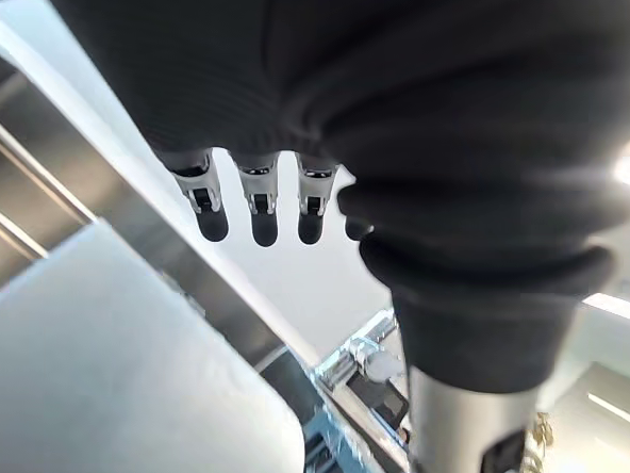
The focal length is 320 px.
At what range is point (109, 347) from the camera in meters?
0.101

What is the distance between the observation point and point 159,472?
92mm

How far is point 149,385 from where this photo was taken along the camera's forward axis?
0.333ft

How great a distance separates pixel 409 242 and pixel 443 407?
0.043m

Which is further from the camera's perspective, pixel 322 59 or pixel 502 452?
pixel 502 452

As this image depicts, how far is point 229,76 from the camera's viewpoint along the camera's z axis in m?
0.066

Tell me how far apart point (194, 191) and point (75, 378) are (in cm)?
8.2

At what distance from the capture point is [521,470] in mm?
76

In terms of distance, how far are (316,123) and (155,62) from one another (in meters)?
0.033

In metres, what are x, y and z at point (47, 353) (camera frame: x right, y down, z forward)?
(-0.075, 0.033, 0.091)

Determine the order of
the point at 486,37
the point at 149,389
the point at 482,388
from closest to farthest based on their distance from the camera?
the point at 486,37 → the point at 482,388 → the point at 149,389

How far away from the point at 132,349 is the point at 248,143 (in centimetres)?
7.5

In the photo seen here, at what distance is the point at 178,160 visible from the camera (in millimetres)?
119

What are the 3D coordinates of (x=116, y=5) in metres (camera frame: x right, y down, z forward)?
(-0.030, -0.035, 0.052)

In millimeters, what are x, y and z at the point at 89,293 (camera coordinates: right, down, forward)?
(-72, 18, 105)

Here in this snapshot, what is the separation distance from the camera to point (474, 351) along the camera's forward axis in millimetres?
59

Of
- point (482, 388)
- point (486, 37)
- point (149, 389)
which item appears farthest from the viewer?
point (149, 389)

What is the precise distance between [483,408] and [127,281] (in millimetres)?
114

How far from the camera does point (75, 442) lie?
85 millimetres

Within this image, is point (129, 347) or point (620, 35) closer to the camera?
point (620, 35)

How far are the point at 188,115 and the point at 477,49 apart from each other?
6.9 centimetres

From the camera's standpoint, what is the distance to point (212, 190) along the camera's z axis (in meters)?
0.150

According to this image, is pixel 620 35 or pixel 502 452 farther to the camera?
pixel 502 452
